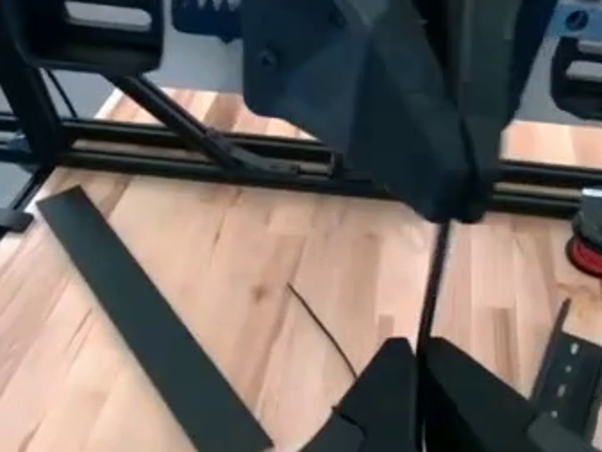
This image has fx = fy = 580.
I want to know the distance between the gripper fingertips and the strip located at (211, 411). Report lengths in m.
=> 0.405 m
